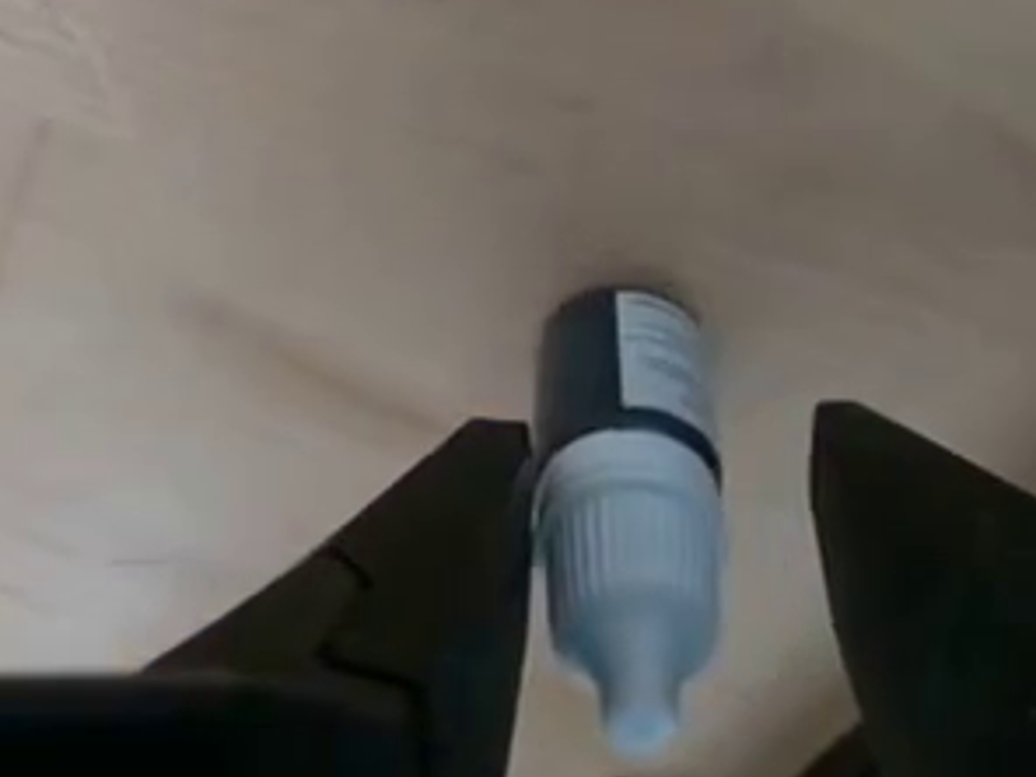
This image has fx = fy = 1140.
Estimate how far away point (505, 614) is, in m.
0.083
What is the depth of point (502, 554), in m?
0.079
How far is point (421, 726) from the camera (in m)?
0.057
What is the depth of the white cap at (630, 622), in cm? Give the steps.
Real size ≈ 2.8 cm
Endpoints: (630, 432), (630, 754)
Apparent size = 754 - 432 = 322 px
Depth = focal length × real size / apparent size = 1140 × 2.8 / 322 = 9.9 cm
